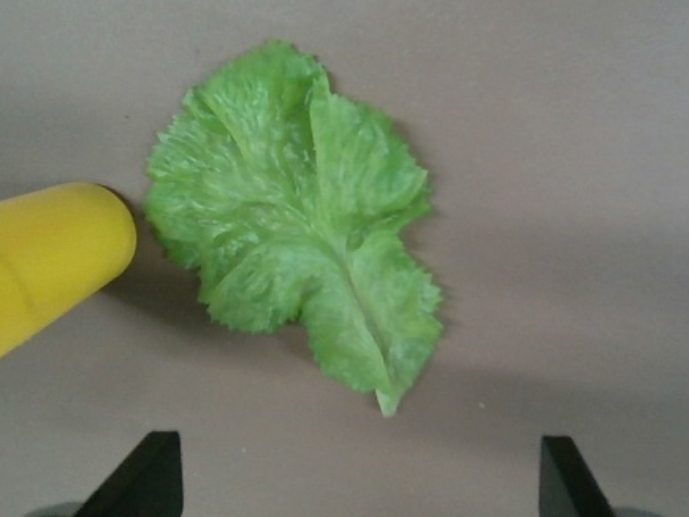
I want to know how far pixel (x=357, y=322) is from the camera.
Approximately 0.272 m.

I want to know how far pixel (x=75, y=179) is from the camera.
Approximately 0.288 m.

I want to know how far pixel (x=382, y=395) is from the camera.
Approximately 0.288 m.

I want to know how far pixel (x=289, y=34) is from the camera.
Approximately 0.260 m.

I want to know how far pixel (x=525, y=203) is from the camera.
Approximately 0.266 m.

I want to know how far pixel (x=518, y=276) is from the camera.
Approximately 0.275 m.

